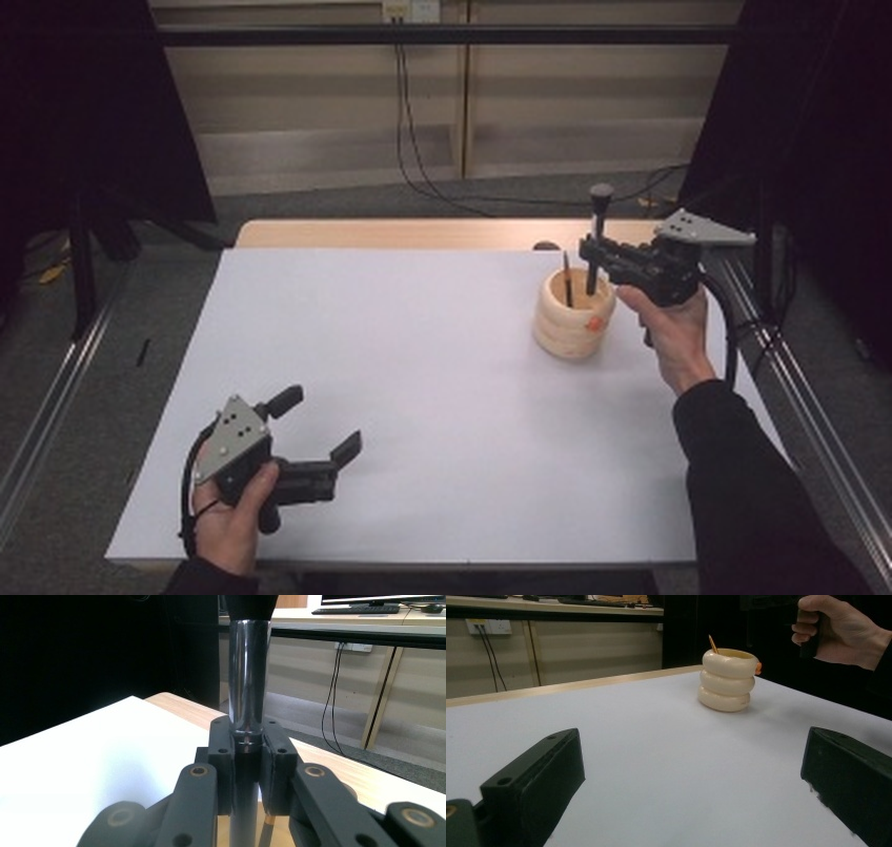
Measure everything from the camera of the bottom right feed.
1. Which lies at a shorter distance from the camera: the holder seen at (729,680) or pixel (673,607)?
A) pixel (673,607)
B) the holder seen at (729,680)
B
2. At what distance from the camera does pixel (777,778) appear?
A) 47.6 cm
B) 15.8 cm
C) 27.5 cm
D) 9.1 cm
C
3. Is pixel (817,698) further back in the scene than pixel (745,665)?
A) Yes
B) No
A
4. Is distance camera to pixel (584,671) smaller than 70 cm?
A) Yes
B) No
B
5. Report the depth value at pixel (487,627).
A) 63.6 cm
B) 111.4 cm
B
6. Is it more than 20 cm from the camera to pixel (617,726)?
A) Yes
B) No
A
